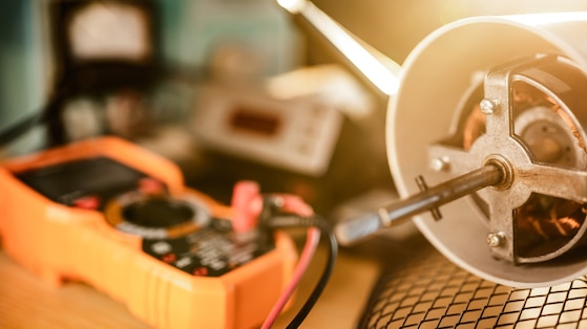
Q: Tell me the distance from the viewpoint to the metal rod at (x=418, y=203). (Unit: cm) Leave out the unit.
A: 32.8
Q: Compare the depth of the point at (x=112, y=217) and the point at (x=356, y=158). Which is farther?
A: point at (x=356, y=158)
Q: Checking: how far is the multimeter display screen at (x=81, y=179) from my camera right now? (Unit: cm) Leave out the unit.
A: 44.6
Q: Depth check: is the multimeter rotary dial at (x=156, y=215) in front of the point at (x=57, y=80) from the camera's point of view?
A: yep
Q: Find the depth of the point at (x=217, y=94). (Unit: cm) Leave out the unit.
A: 53.5
